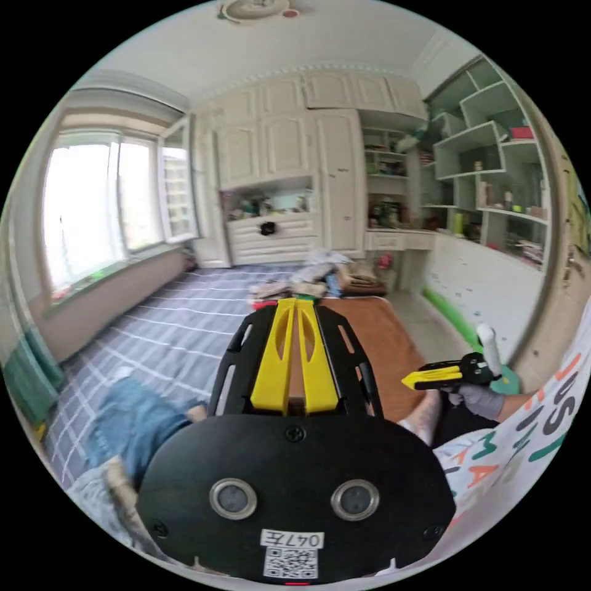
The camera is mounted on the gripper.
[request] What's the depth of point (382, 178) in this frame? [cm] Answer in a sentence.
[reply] From the lens, point (382, 178) is about 298.0 centimeters away.
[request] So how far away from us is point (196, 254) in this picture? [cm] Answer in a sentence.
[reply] The camera is separated from point (196, 254) by 307.5 centimeters.
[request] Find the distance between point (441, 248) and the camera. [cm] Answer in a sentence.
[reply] Point (441, 248) is at a depth of 246.5 centimeters.
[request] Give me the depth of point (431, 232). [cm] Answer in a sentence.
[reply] Point (431, 232) is at a depth of 257.9 centimeters.
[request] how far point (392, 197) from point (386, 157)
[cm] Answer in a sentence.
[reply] The 3D distance between point (392, 197) and point (386, 157) comes to 96.8 centimeters.
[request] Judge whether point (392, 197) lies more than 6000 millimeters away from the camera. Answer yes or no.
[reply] No.
